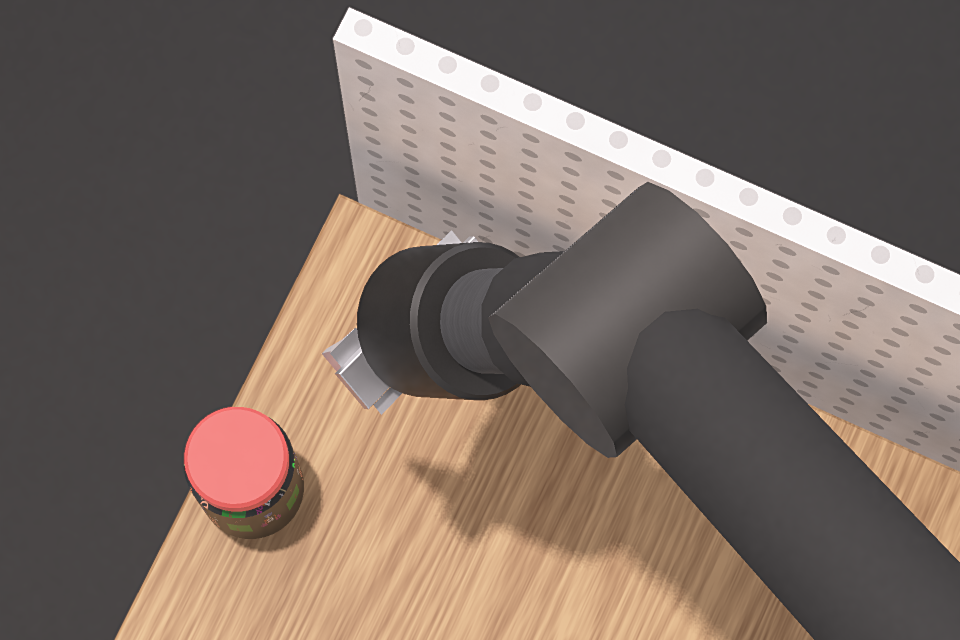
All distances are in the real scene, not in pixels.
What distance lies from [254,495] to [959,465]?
0.48 m

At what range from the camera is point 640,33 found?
206.1cm

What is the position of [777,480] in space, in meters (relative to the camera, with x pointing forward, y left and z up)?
(0.798, -0.108, -0.058)

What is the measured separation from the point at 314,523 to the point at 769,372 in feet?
1.65

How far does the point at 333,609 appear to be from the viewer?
1.27 meters

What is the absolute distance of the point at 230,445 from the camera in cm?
119.1

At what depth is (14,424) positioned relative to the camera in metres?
1.96

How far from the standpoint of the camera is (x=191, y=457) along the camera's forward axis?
3.902ft

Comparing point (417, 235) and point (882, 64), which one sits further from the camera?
point (882, 64)

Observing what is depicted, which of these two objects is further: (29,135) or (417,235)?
(29,135)

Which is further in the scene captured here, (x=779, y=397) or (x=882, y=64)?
(x=882, y=64)

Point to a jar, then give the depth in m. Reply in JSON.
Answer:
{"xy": [244, 472], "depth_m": 1.187}

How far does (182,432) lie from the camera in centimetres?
196.2

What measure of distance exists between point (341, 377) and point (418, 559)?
28.0 centimetres

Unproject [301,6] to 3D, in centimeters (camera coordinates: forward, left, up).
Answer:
(206.6, 16.8, 29.4)

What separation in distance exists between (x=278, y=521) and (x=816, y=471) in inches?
20.24

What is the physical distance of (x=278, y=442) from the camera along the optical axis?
46.92 inches

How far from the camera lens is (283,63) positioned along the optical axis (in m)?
2.05
